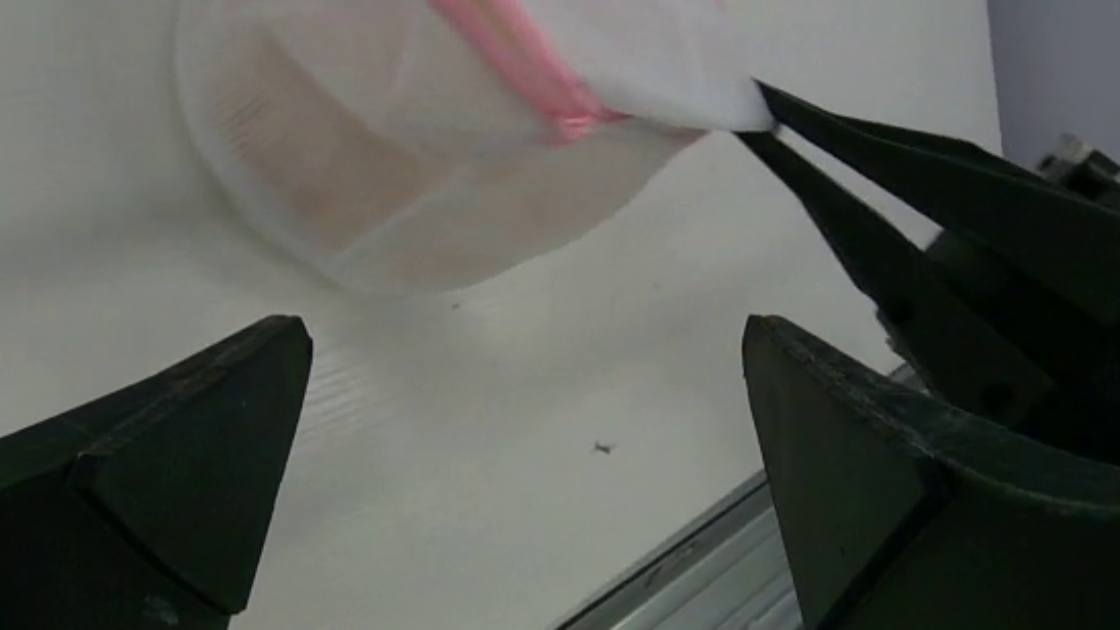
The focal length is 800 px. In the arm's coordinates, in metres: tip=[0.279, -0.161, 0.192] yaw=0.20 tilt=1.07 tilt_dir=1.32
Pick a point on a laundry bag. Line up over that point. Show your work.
Laundry bag: pixel (448, 46)
Where the gripper would land: (228, 294)
Error right in the image ~ 0.012 m
Error up in the image ~ 0.065 m
Image right, in the arm's axes = (cos(yaw), sin(yaw)) = (cos(0.20), sin(0.20)) = (0.980, 0.199)
Image up, in the arm's axes = (-sin(yaw), cos(yaw)) = (-0.199, 0.980)
Move = error right * image right + error up * image up = 0.012 * (0.980, 0.199) + 0.065 * (-0.199, 0.980) = (-0.001, 0.066) m
Goal = tip + move = (0.279, -0.161) + (-0.001, 0.066) = (0.278, -0.095) m
Distance to move = sqrt((-0.001)**2 + 0.066**2) = 0.066 m
Lined up before moving (within 0.02 m)? 0.066 >= 0.02, so no
